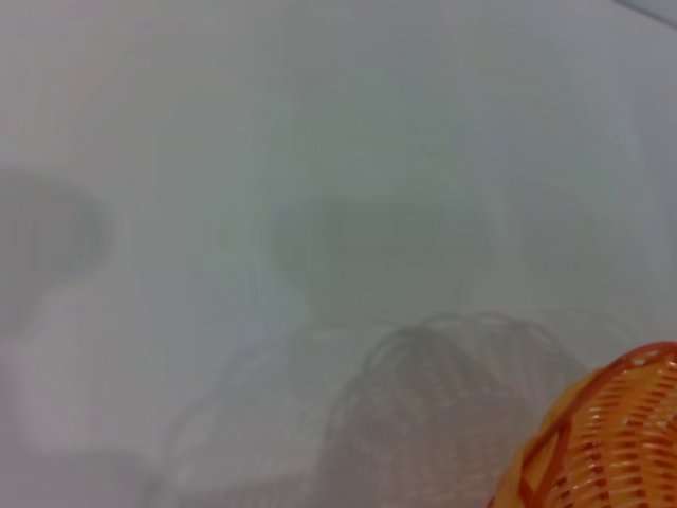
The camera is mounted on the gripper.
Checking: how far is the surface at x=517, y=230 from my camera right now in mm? It's about 322 mm away.
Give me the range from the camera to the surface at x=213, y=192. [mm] Its depth is about 229 mm.
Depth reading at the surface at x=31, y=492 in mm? The camera is 173 mm from the surface at x=31, y=492.
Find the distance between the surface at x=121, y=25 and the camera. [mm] Around 225 mm.
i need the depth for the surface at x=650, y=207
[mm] 400 mm.
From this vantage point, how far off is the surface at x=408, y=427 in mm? Maybe 249 mm.
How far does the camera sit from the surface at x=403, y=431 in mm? The camera is 247 mm from the surface at x=403, y=431.
